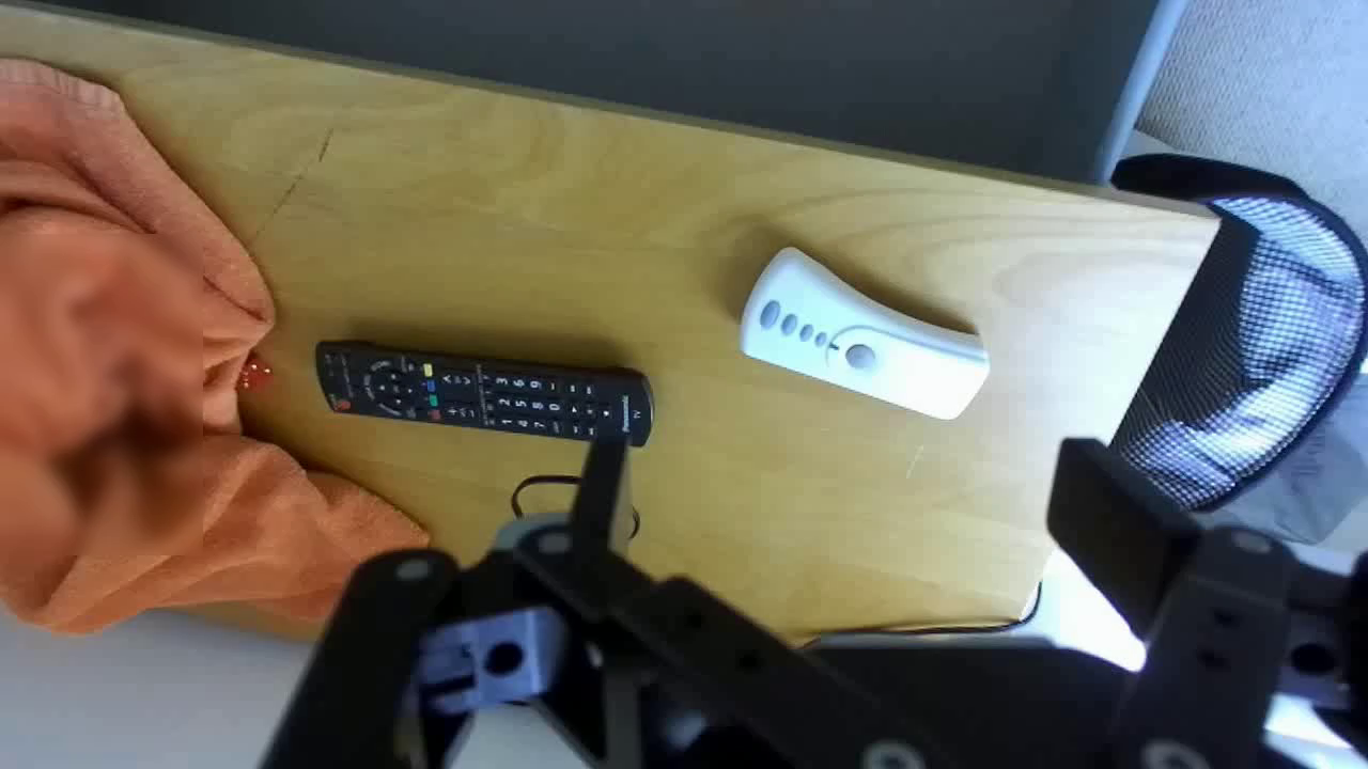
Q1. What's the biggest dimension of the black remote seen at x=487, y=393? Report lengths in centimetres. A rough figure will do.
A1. I'd guess 21 cm.

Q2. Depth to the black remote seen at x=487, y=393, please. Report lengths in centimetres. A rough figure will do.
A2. The black remote seen at x=487, y=393 sits about 47 cm away.

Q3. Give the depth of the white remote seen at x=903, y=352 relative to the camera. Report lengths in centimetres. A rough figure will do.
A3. I'd estimate 41 cm.

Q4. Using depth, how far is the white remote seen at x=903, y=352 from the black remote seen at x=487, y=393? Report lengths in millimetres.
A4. My estimate is 243 mm.

